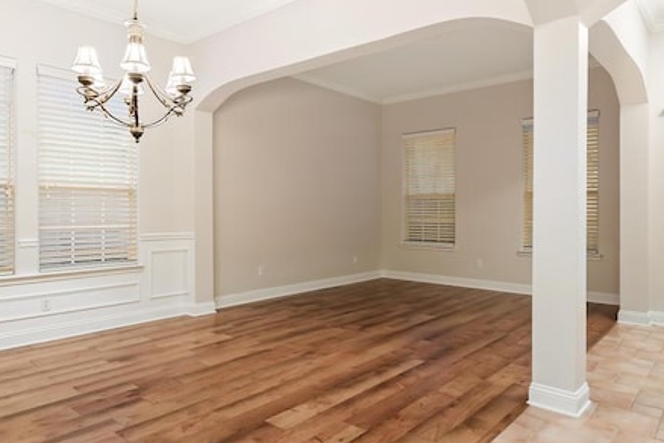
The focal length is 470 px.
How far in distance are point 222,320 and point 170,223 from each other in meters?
1.25

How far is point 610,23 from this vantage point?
11.5 feet

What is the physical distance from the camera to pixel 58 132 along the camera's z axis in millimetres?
4399

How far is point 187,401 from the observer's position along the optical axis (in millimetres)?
3050

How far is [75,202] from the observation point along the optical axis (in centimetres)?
455

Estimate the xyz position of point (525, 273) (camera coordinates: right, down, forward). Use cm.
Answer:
(269, 72, 668)

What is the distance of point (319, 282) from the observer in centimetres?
717

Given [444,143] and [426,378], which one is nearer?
[426,378]

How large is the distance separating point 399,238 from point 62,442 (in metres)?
6.23

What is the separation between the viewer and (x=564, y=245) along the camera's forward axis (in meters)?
2.85

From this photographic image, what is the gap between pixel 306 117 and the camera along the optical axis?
22.6 ft

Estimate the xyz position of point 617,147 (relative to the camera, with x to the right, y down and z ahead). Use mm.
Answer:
(3565, -929, 5935)

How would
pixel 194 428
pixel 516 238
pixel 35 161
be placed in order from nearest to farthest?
pixel 194 428, pixel 35 161, pixel 516 238

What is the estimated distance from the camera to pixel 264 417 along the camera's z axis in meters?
2.82

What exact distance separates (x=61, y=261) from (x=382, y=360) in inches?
124

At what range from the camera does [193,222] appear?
540 cm

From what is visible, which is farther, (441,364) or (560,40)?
(441,364)

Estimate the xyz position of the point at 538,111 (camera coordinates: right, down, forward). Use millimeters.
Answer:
(1289, -691, 2942)

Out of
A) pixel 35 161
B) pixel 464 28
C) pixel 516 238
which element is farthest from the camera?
pixel 516 238

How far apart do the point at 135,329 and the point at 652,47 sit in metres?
6.04

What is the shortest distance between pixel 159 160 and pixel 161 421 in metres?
3.19

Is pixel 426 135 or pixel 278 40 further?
pixel 426 135

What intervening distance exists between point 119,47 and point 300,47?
6.62 feet
